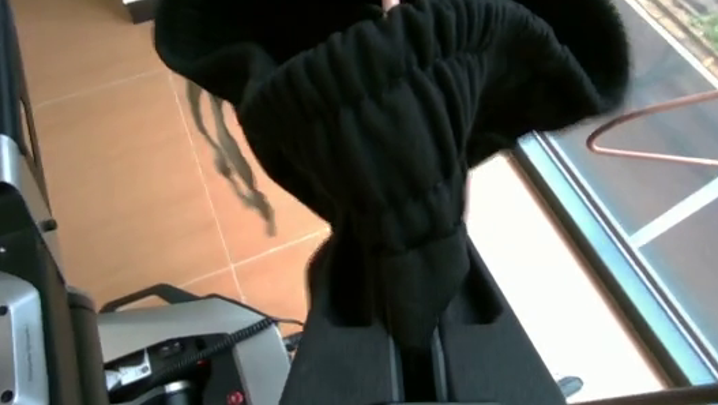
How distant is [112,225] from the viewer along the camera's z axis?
1.406 meters

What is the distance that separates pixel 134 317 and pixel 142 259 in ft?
1.338

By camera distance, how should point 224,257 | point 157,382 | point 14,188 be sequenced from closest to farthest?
point 14,188 < point 157,382 < point 224,257

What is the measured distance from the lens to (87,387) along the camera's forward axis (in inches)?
15.70

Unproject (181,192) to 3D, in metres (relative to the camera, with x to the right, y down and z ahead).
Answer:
(-0.583, -0.033, 1.459)

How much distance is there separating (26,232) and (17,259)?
0.025 metres

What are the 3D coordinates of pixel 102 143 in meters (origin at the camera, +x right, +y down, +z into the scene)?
(-0.892, -0.206, 1.534)

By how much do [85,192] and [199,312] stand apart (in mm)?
754

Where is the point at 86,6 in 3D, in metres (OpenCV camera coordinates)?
(-1.125, -0.813, 1.812)

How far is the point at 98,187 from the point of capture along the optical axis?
1461 millimetres

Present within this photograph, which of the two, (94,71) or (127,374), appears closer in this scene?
(127,374)

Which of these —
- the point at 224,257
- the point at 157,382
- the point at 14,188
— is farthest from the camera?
the point at 224,257

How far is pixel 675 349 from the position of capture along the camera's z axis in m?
1.117

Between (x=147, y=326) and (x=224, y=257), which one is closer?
(x=147, y=326)

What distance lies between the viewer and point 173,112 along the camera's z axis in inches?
62.78

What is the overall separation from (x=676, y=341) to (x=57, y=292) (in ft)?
4.437

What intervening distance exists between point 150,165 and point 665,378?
1.655 m

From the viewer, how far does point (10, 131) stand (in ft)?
1.279

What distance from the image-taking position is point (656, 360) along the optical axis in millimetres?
1124

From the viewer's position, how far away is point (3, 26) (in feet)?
1.439

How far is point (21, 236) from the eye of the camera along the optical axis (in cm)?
36.8

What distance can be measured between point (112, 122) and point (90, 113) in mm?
92

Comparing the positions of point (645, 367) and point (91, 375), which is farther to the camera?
point (645, 367)
